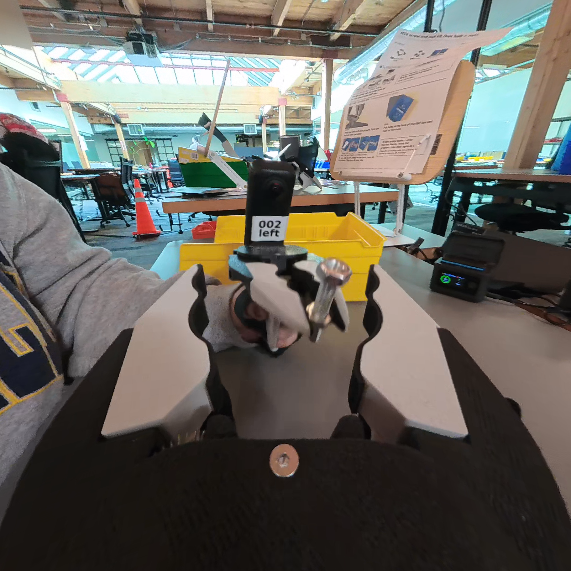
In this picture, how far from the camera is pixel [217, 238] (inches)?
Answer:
21.4 inches.
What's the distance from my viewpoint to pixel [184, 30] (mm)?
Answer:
4541 millimeters.
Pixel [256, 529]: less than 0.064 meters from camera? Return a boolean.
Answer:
True
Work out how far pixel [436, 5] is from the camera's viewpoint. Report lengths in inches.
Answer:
127.8 inches.
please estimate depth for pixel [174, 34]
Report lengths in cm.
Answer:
451.9 centimeters.
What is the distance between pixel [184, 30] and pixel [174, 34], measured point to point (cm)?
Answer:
19.9 centimeters.
